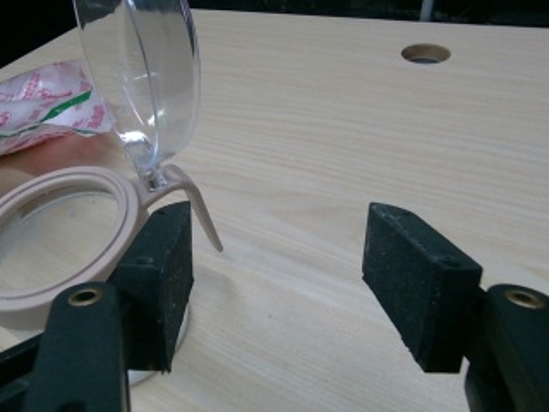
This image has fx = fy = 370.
Find the depth of point [314, 21]. In centimeters, please. Answer in a sentence. The estimated depth of point [314, 21] from the camera is 51.0 cm.
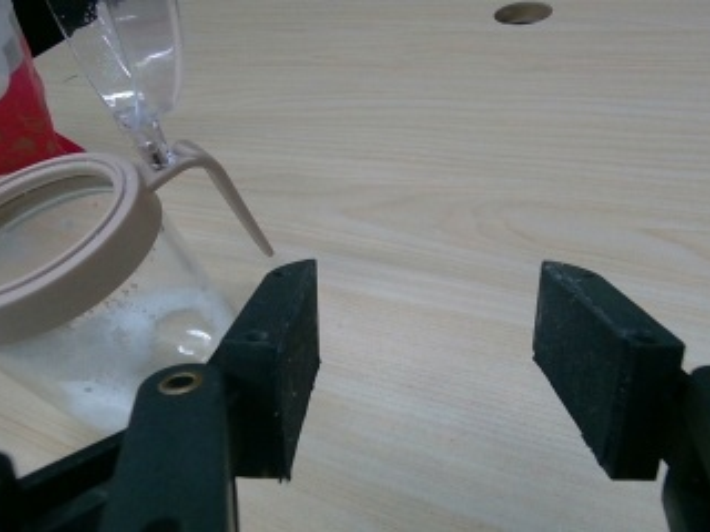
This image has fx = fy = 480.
Find the depth of point [167, 271]. In centimeters, please. Answer in a sentence. The estimated depth of point [167, 271] from the camera is 18.1 cm.
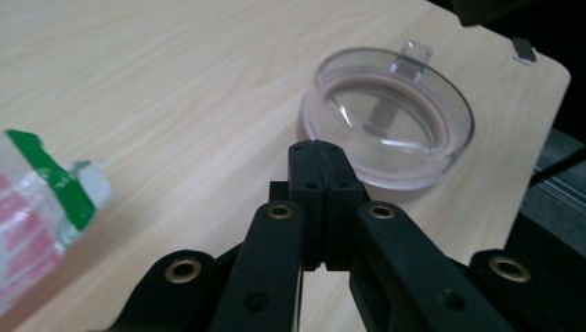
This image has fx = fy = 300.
Find the depth of point [545, 126]. In centimeters, please. Answer in a sentence. The estimated depth of point [545, 126] from the camera is 30.1 cm.
